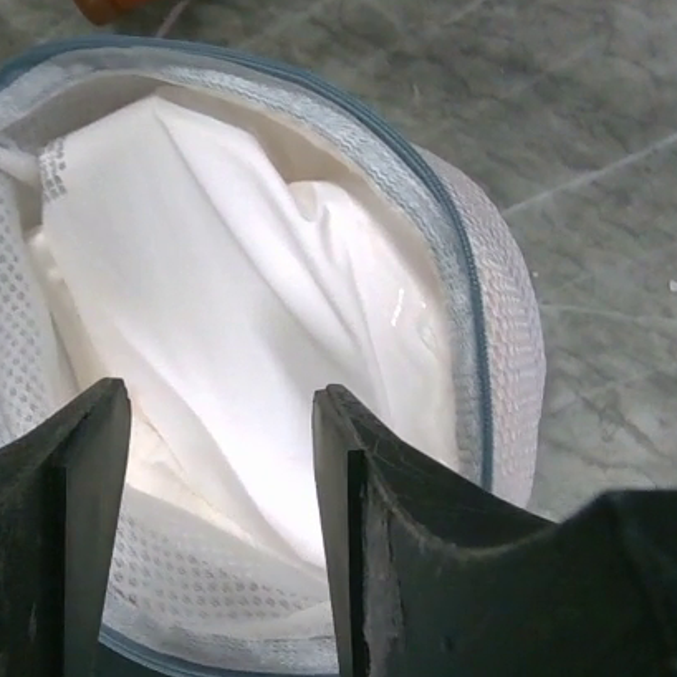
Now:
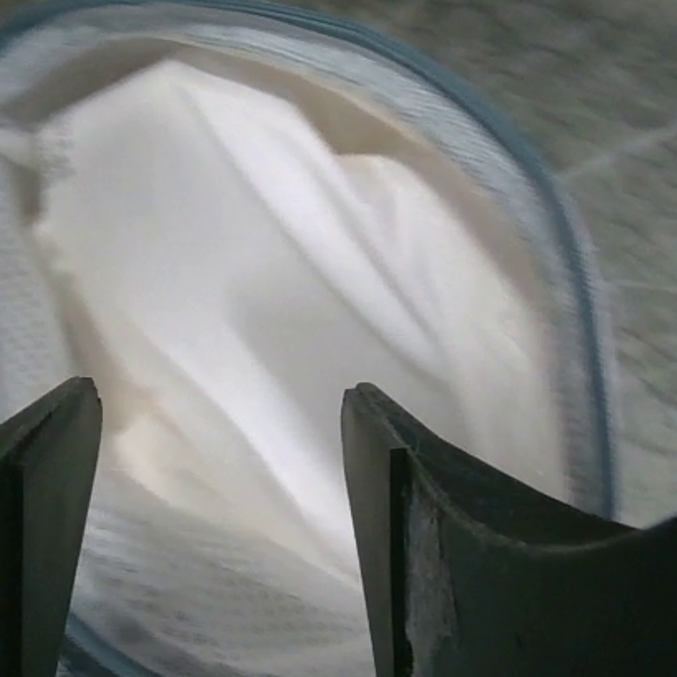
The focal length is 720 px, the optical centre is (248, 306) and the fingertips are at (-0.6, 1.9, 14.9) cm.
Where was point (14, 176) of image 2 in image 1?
[15, 191]
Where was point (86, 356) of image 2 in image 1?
[73, 355]
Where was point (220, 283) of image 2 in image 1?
[189, 293]
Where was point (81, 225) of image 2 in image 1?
[72, 238]
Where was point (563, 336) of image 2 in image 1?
[458, 331]
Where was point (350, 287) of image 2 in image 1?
[293, 296]
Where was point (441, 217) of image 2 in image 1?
[366, 233]
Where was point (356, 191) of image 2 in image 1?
[300, 211]
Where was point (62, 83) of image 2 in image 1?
[59, 112]
